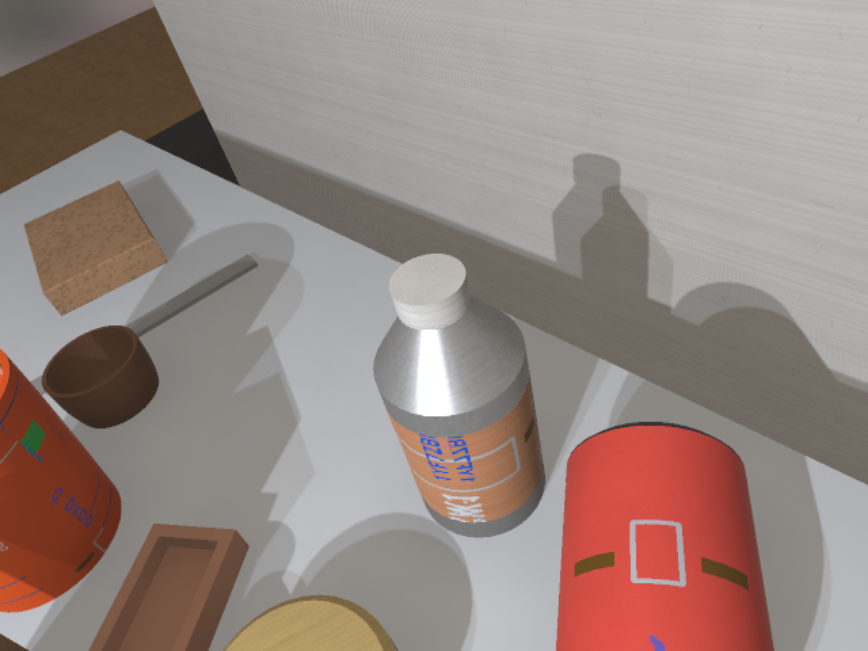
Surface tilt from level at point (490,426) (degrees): 89
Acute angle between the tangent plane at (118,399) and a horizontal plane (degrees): 86
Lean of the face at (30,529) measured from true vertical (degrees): 4
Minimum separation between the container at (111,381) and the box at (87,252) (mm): 101
